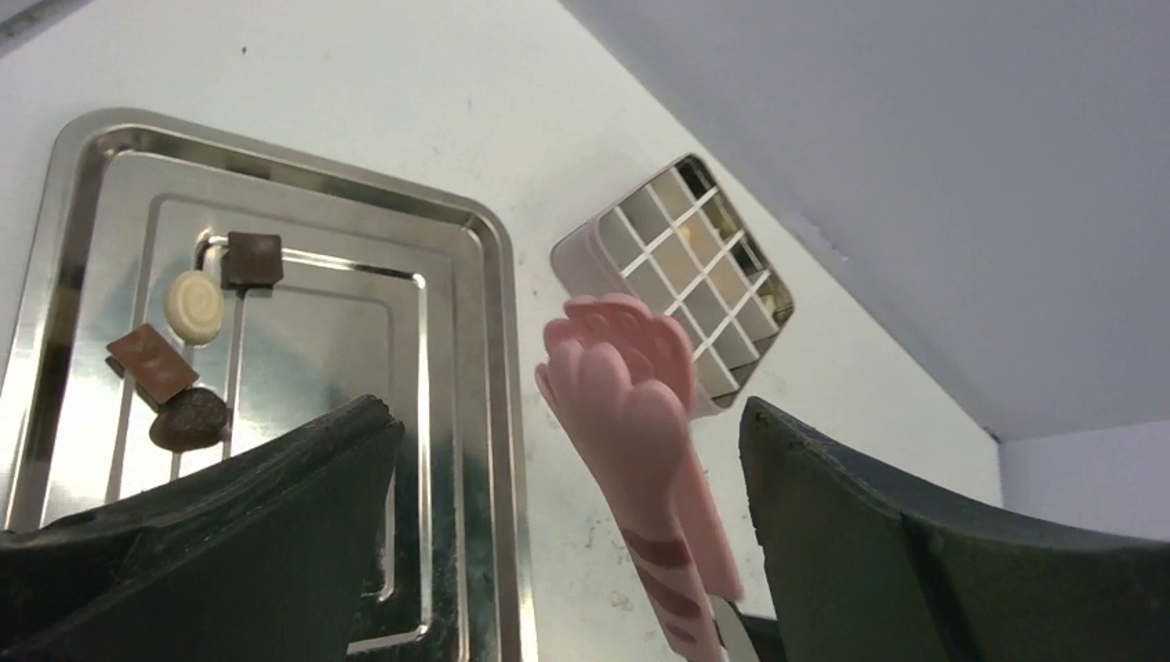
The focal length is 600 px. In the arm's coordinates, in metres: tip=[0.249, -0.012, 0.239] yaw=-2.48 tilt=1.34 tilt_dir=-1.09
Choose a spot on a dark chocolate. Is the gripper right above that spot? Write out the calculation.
Dark chocolate: at (188, 428)
Where the gripper would land: (313, 499)
Error right in the picture ≈ -0.066 m
Error up in the picture ≈ 0.026 m
Picture right, in the arm's axes = (cos(yaw), sin(yaw)) = (cos(-2.48), sin(-2.48)) = (-0.789, -0.614)
Picture up, in the arm's axes = (-sin(yaw), cos(yaw)) = (0.614, -0.789)
Move = error right * picture right + error up * picture up = -0.066 * (-0.789, -0.614) + 0.026 * (0.614, -0.789) = (0.068, 0.020) m
Target = tip + move = (0.249, -0.012) + (0.068, 0.020) = (0.317, 0.008) m
Length of the move = sqrt(0.068^2 + 0.020^2) = 0.071 m
Lined up (within 0.02 m)? 0.071 >= 0.02, so no
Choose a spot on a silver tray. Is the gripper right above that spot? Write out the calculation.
Silver tray: at (384, 320)
Where the gripper would land: (313, 499)
Error right in the picture ≈ 0.023 m
Error up in the picture ≈ 0.113 m
Picture right, in the arm's axes = (cos(yaw), sin(yaw)) = (cos(-2.48), sin(-2.48)) = (-0.789, -0.614)
Picture up, in the arm's axes = (-sin(yaw), cos(yaw)) = (0.614, -0.789)
Move = error right * picture right + error up * picture up = 0.023 * (-0.789, -0.614) + 0.113 * (0.614, -0.789) = (0.051, -0.103) m
Target = tip + move = (0.249, -0.012) + (0.051, -0.103) = (0.300, -0.115) m
Length of the move = sqrt(0.051^2 + (-0.103)^2) = 0.115 m
Lined up (within 0.02 m)? 0.115 >= 0.02, so no
